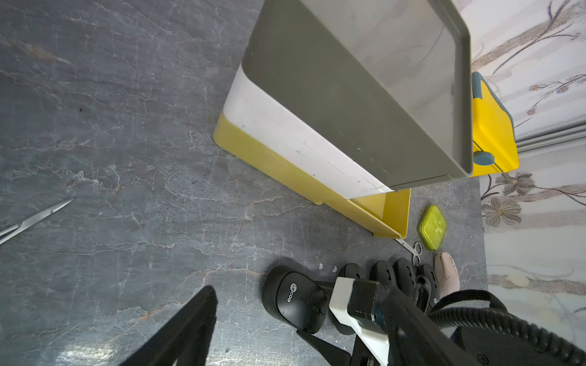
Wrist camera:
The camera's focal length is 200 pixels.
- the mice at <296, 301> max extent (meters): 0.095
